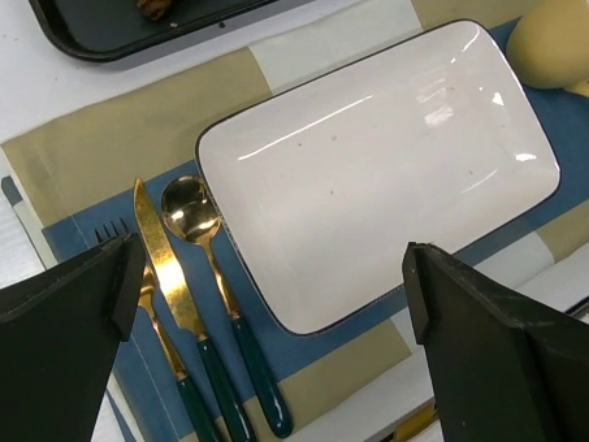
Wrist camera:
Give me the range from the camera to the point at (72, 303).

Around 4.3 inches.

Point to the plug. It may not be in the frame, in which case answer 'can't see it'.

can't see it

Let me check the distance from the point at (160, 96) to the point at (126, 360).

approx 7.0 inches

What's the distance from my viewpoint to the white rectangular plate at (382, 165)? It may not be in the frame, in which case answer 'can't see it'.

14.8 inches.

